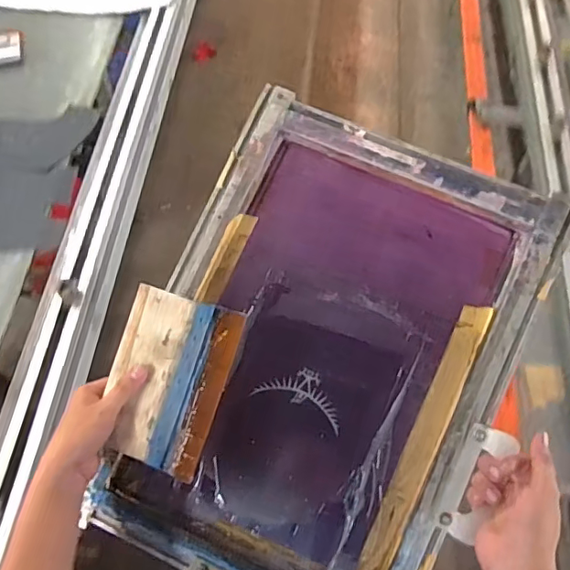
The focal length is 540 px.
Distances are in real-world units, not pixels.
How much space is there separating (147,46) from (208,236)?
72.2 cm

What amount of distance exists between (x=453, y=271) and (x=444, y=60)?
1.908 meters

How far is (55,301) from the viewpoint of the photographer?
0.853 meters

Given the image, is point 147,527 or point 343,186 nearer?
point 147,527

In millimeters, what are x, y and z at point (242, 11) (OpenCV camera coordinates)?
(-191, -1211, 2512)

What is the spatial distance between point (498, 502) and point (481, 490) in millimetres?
18

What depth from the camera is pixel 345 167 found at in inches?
25.55

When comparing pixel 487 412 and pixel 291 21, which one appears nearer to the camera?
pixel 487 412

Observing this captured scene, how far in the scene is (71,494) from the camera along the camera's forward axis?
1.660 feet

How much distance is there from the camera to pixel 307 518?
0.589 meters

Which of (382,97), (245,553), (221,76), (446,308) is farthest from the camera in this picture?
(221,76)

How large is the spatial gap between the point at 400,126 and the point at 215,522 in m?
1.816

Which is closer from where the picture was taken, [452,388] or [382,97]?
[452,388]

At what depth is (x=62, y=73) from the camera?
1182 mm

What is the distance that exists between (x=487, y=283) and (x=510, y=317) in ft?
0.164

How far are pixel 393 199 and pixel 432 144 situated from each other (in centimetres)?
153.6

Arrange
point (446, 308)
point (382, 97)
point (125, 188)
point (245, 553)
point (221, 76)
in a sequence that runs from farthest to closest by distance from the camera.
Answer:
point (221, 76) → point (382, 97) → point (125, 188) → point (446, 308) → point (245, 553)

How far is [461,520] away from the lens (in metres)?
0.545

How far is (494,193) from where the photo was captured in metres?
0.636

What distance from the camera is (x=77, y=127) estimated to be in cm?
112.4

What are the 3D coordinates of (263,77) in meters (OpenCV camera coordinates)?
(-0.096, -0.876, 2.376)

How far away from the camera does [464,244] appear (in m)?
0.642

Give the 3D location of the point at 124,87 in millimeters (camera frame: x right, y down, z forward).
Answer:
(-324, -396, 1115)
